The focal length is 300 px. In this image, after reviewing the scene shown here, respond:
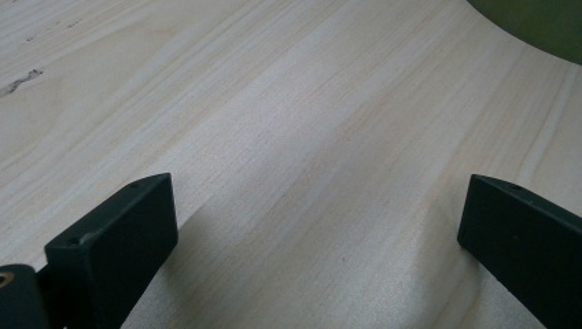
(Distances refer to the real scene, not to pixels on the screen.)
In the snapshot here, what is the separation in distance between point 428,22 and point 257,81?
97 millimetres

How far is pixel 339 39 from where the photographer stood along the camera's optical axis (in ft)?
0.49

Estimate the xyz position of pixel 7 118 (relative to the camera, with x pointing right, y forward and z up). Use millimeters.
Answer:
(-121, 127, 20)

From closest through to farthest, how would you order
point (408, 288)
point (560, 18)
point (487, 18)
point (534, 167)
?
point (408, 288)
point (534, 167)
point (560, 18)
point (487, 18)

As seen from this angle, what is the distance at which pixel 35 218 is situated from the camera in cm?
10.7

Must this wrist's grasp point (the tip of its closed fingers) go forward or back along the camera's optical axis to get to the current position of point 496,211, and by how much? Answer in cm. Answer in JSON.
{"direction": "back", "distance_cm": 3.7}

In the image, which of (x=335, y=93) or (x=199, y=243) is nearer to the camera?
(x=199, y=243)

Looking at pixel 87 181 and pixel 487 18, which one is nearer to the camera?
pixel 87 181

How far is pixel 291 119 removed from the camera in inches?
4.97

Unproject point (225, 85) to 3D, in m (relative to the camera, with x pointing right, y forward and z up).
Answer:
(-0.030, 0.135, 0.036)

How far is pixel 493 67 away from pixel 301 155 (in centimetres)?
10.4

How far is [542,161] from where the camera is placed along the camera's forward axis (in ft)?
0.39

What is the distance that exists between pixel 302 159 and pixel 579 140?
11.6 cm

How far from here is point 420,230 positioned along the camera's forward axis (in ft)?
0.34

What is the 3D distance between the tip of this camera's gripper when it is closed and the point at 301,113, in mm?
33

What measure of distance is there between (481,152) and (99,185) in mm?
150

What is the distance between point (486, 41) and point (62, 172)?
20.1cm

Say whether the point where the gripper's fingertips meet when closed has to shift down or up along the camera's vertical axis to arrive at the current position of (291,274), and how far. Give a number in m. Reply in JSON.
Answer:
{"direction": "down", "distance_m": 0.029}

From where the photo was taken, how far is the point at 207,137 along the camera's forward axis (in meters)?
0.12

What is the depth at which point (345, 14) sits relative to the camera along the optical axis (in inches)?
6.19

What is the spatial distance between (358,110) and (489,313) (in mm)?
86

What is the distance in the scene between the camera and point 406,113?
0.421 feet

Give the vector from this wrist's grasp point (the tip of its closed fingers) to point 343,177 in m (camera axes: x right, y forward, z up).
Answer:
(0.011, 0.001, 0.003)

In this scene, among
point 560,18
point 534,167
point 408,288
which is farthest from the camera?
point 560,18

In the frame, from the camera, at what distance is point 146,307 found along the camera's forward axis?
3.38 inches

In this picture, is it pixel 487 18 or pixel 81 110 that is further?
pixel 487 18

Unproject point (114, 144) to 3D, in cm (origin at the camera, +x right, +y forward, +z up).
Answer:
(-7.2, 12.1, 0.8)
